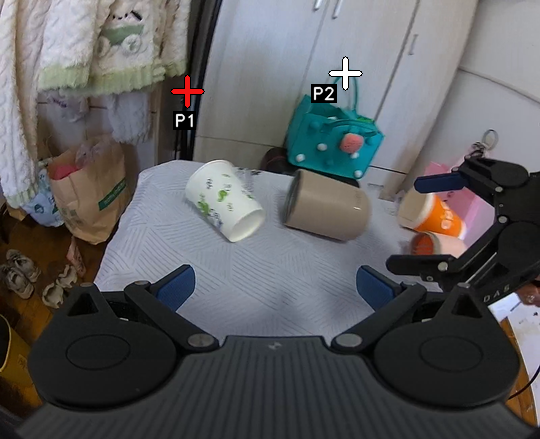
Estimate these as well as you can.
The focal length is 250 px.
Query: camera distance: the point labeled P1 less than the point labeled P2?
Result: No
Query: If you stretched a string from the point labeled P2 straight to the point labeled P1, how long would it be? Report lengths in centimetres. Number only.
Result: 64.4
